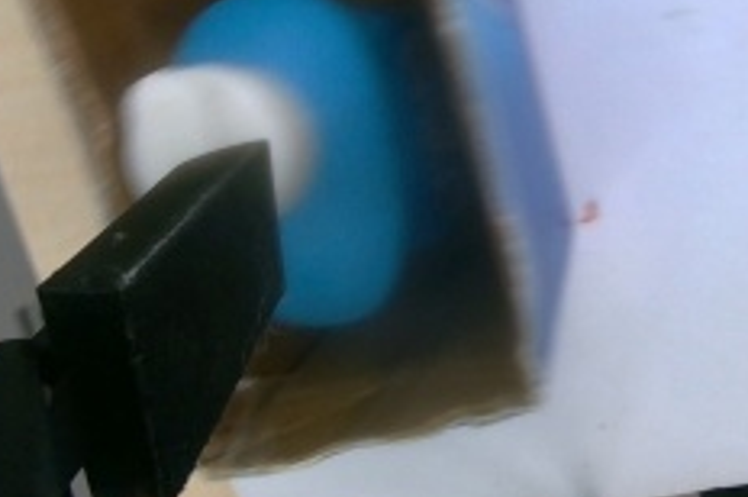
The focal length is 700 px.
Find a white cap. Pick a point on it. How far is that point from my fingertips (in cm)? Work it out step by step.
Where the fingertips would meet: pixel (540, 205), depth ≈ 11.4 cm
White cap: pixel (198, 111), depth ≈ 12.4 cm
Ahead = object depth − fingertip depth = 12.4 − 11.4 = 1.0 cm
Right of the fingertips ≈ -6.0 cm
Down from the fingertips ≈ -1.6 cm
Straight-line distance = √(ahead² + right² + down²) = √(1.0² + (-6.0)² + (-1.6)²) = 6.3 cm
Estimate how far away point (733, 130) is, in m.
0.303
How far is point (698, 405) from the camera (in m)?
0.326
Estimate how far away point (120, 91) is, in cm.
18.2
